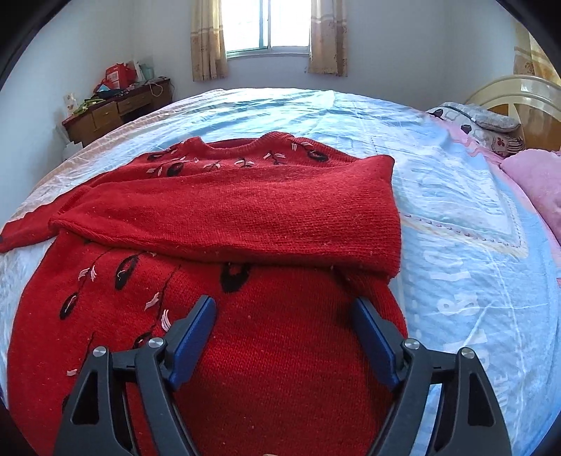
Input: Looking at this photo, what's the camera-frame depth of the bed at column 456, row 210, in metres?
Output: It's about 0.191 m away.
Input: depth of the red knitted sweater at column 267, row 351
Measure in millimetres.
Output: About 93 mm.
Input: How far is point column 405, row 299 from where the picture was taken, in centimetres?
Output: Estimated at 12.1 cm.
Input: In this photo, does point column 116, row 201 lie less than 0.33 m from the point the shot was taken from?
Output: Yes.
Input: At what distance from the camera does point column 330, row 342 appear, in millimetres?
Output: Estimated at 96 mm.
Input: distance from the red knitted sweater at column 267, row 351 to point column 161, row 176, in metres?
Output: I get 0.233 m.
